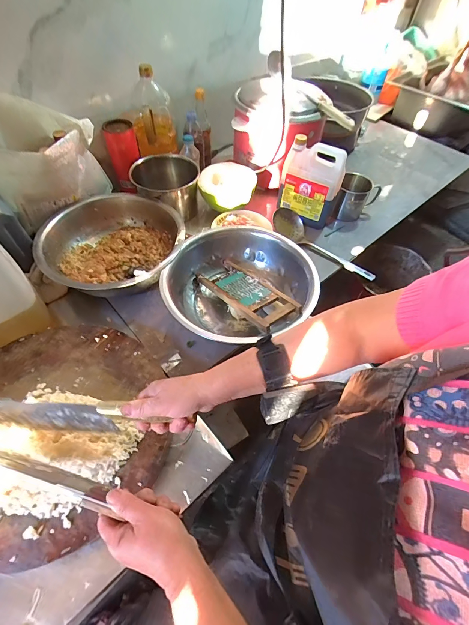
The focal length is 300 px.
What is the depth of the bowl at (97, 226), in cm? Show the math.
Edge pixels: (33, 240), (184, 239)
Actual span ≈ 38.6 cm
Span in pixels = √((184 - 33)² + (240 - 239)²) = 151 px
Depth = focal length × actual span / span in pixels = 300 × 38.6 / 151 = 76.7 cm
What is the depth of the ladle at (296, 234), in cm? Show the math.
Edge pixels: (272, 216), (375, 276)
Actual span ≈ 33.8 cm
Span in pixels = √((375 - 272)² + (276 - 216)²) = 119 px
Depth = focal length × actual span / span in pixels = 300 × 33.8 / 119 = 85.2 cm
